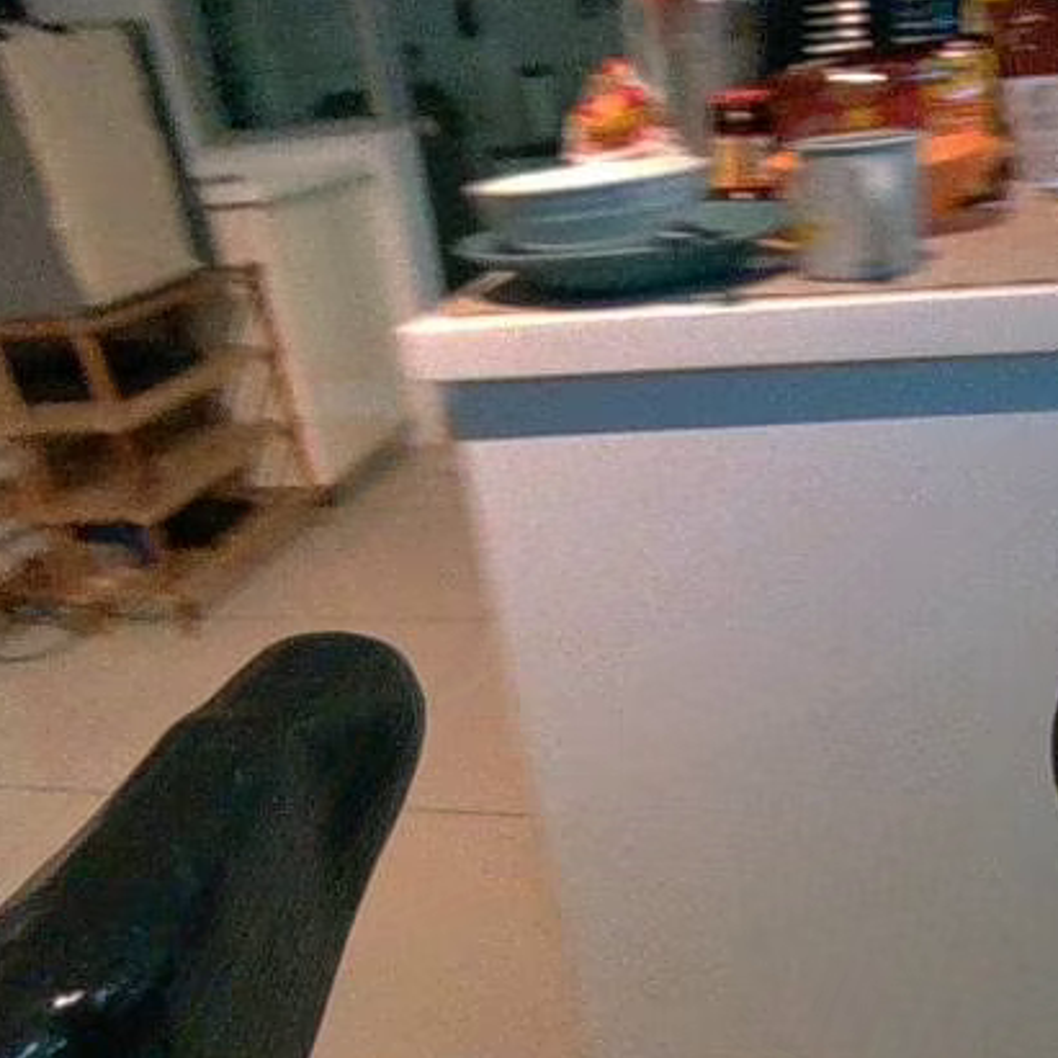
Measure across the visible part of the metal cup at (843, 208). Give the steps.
Actual size ≈ 7.4 cm
Opposite edges: (794, 212), (920, 203)
Size in the image = √((920 − 794)² + (212 − 203)²) = 126 px
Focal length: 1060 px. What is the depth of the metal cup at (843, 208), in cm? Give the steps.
Distance = focal length × actual size ÷ size in the image = 1060 × 7.4 ÷ 126 = 62.3 cm
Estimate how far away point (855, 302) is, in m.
0.592
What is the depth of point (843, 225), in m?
0.616
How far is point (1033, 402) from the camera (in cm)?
60.5
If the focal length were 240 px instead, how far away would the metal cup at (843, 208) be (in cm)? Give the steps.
Distance = focal length × actual size ÷ size in the image = 240 × 7.4 ÷ 126 = 14.1 cm
